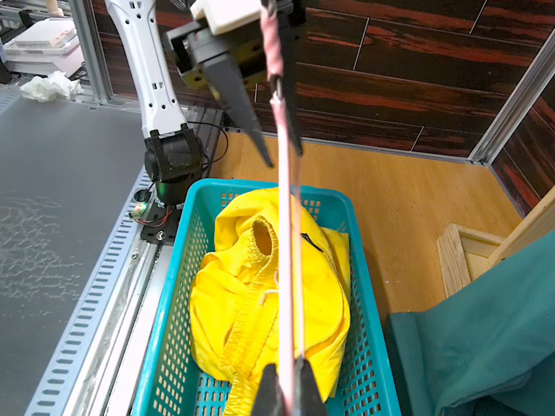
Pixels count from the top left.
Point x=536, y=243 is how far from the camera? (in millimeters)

235 millimeters

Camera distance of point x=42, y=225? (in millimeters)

548 millimeters

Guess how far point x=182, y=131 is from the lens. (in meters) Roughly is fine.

0.51 meters

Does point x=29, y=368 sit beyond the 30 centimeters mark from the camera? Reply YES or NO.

YES

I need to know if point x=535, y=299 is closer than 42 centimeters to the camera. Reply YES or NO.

YES

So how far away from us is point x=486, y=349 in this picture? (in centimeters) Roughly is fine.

27 centimeters

